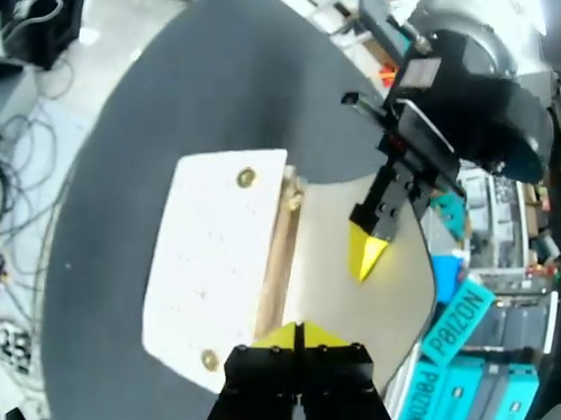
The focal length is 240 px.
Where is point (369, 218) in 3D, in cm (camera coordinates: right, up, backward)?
(5.7, -0.5, -14.6)

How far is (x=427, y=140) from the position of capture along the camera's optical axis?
0.118 metres

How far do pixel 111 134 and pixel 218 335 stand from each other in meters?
0.231

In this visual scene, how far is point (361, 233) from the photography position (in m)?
0.151

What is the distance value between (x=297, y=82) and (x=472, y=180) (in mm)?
2778

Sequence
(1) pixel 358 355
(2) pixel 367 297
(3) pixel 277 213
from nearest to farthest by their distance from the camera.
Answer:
(1) pixel 358 355 → (2) pixel 367 297 → (3) pixel 277 213

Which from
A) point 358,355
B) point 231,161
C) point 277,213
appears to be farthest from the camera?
point 231,161

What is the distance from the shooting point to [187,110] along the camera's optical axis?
26.5 cm

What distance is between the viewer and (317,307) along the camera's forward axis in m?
0.176

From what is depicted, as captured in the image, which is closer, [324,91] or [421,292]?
[421,292]

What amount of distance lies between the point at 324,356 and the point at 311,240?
130 millimetres

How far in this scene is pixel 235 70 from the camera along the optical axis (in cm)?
31.4

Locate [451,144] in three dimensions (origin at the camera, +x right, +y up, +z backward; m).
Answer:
(0.107, 0.045, -0.120)

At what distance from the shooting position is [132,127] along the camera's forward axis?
0.722ft

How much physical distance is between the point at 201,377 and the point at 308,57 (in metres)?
0.549

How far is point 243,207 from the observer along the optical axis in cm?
18.9

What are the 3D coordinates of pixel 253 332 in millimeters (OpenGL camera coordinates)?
(-21, -87, -154)

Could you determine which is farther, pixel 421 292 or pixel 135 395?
pixel 135 395

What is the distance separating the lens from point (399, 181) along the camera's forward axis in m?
0.138

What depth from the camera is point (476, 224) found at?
6.382 feet

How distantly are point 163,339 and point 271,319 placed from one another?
0.116 meters

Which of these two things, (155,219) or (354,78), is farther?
(354,78)

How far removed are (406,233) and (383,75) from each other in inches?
119.80
